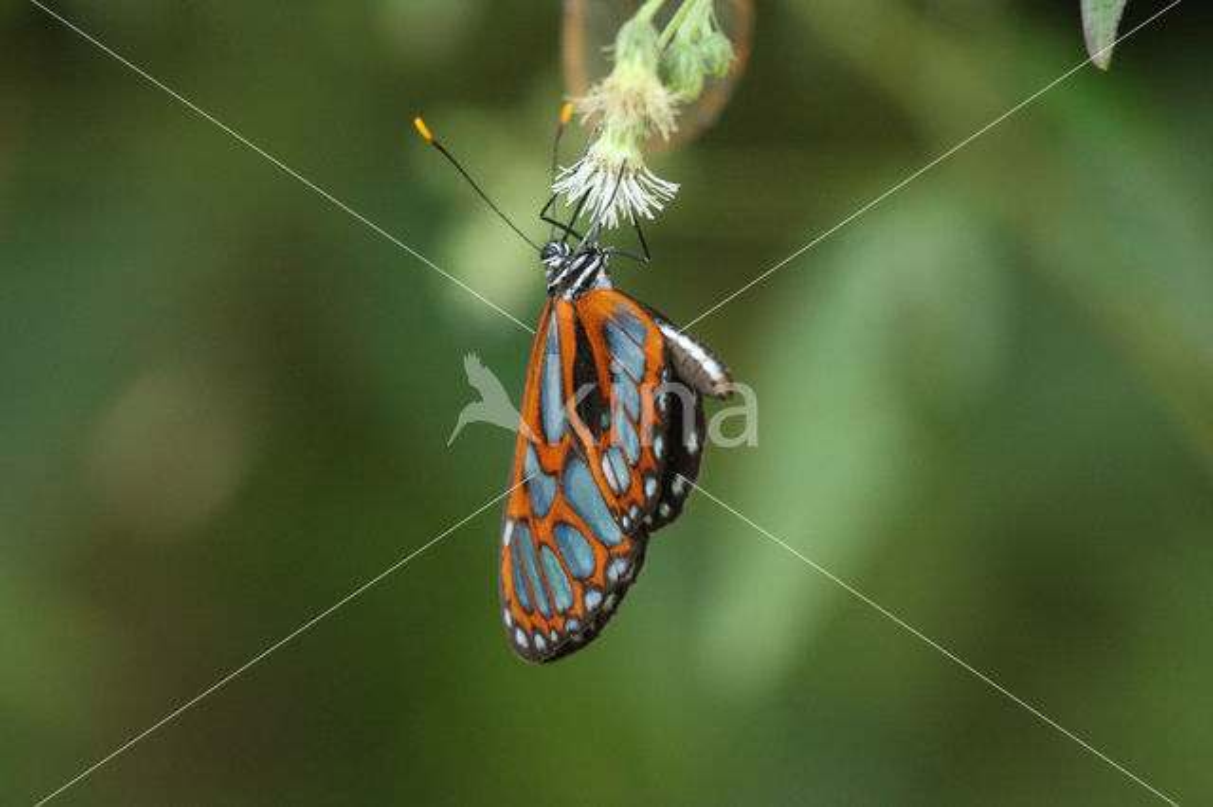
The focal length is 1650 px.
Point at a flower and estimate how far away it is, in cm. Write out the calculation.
Location: (624, 133)
Opposite edges: (607, 226), (645, 17)
Size in the image = sqrt((645 - 607)^2 + (226 - 17)^2) = 212 px
Physical size: about 1.7 cm
Depth = focal length * physical size / size in the image = 1650 * 1.7 / 212 = 13.2 cm
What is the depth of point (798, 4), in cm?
16.9
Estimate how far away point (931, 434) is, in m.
0.18
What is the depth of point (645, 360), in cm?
13.8
